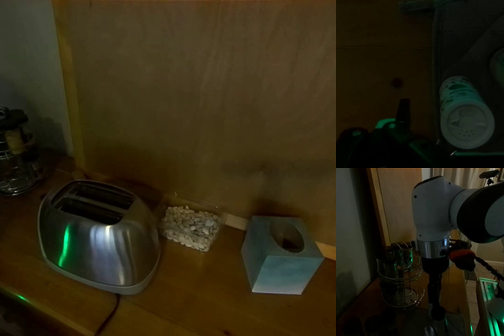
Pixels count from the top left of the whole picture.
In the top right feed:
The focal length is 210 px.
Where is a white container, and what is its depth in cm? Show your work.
Location: (467, 125)
Edge pixels: (440, 113), (491, 112)
Size in pixels = sqrt((491 - 440)**2 + (113 - 112)**2) = 51 px
Physical size ~ 3.9 cm
Distance = focal length * physical size / size in pixels = 210 * 3.9 / 51 = 16.1 cm
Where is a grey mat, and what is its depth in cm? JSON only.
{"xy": [482, 24], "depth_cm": 23.0}
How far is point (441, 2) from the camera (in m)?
0.223
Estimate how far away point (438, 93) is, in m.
0.253
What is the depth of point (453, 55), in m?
0.240
